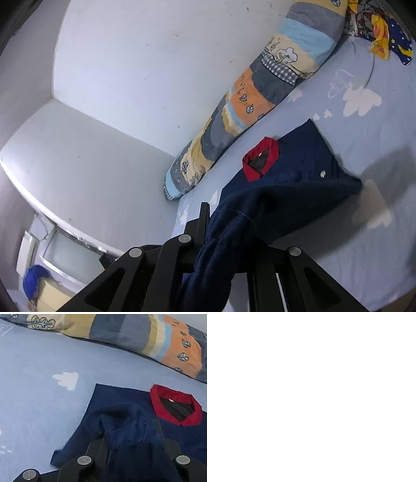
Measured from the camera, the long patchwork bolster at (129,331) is 635 millimeters away.
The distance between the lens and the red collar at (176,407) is 518 millimeters.
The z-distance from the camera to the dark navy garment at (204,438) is 415 millimeters.
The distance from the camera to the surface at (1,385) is 425 millimeters.
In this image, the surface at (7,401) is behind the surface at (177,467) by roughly 324 millimeters.
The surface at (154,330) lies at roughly 656 millimeters from the camera.
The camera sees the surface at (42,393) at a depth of 447 millimeters.
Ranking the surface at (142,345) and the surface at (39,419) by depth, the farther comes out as the surface at (142,345).
